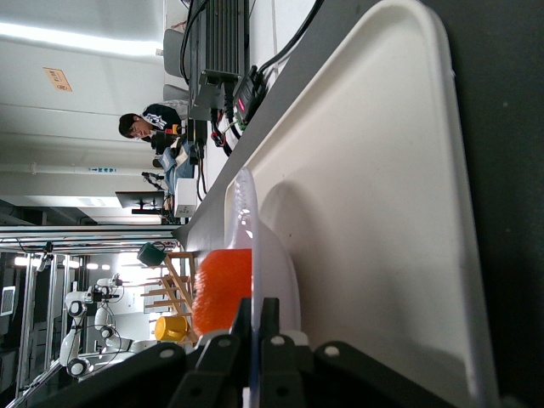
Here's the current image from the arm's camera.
Input: Which has the lower depth value, the surface at 487,131 or the orange seen at 223,290?
Output: the surface at 487,131
Input: Distance, the orange seen at 223,290 to the surface at 264,101? [mm]
Output: 208 millimetres
Input: Tell me the distance between the camera and the surface at 264,101. [mm]
Output: 333 millimetres
